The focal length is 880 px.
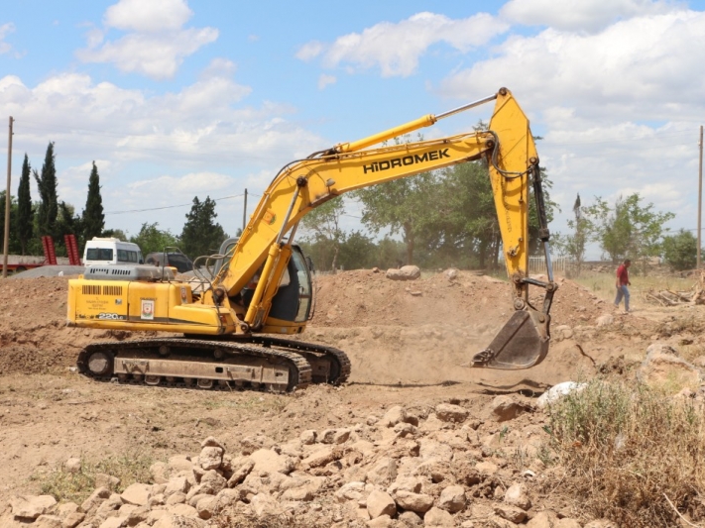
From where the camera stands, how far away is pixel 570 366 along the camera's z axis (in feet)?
45.8

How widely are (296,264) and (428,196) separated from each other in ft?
93.2

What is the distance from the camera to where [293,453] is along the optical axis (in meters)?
6.84

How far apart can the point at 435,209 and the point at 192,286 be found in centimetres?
2780

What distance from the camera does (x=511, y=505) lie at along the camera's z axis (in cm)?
528

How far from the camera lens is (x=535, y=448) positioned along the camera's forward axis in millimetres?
6322

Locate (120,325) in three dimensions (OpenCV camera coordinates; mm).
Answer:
(-3335, 883, 12570)

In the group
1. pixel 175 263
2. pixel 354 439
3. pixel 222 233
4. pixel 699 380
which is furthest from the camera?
pixel 222 233

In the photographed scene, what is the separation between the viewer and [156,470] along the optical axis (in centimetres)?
678

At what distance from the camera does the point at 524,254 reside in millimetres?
10849

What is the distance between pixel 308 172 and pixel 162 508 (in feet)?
22.3

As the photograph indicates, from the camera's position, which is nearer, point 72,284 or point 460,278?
point 72,284

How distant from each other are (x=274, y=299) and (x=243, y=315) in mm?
502

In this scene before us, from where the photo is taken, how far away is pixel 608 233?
46.1 meters

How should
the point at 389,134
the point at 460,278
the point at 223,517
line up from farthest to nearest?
the point at 460,278, the point at 389,134, the point at 223,517

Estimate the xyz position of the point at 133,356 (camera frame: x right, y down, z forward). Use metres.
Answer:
(-3.21, 1.35, 12.81)

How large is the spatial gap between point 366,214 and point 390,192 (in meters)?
1.80

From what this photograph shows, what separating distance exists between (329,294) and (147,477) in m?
15.4

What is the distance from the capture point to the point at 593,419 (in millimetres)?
5961

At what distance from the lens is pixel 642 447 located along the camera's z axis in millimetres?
5663

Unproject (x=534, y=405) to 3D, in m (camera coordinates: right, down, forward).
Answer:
(1.75, 1.36, 8.43)

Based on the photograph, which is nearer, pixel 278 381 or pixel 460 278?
pixel 278 381

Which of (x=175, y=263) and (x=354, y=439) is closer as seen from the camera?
(x=354, y=439)
